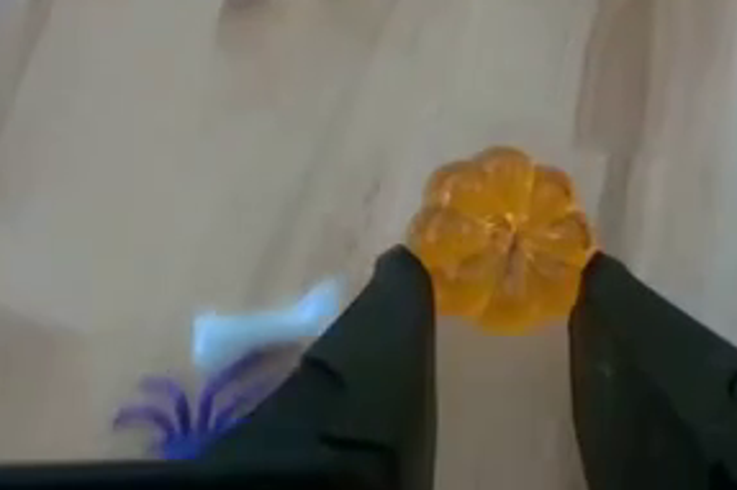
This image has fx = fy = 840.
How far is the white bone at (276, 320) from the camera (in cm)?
13.1
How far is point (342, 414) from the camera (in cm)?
6.5
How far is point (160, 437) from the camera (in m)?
0.13
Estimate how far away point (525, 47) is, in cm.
13.9
